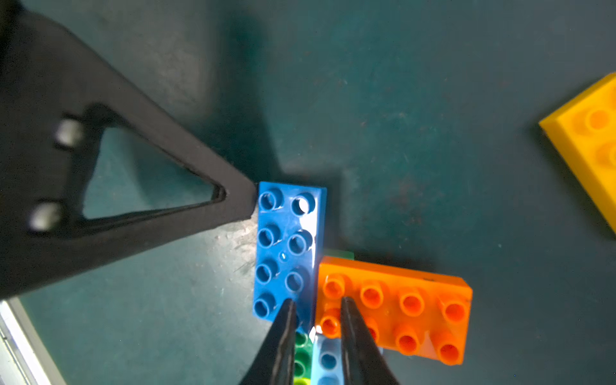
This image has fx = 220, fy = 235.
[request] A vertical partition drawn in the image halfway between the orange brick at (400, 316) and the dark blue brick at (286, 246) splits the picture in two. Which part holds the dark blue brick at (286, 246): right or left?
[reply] left
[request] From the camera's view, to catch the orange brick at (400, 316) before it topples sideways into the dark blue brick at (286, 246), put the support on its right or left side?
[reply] left
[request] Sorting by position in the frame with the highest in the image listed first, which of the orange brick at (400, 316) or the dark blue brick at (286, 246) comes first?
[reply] the dark blue brick
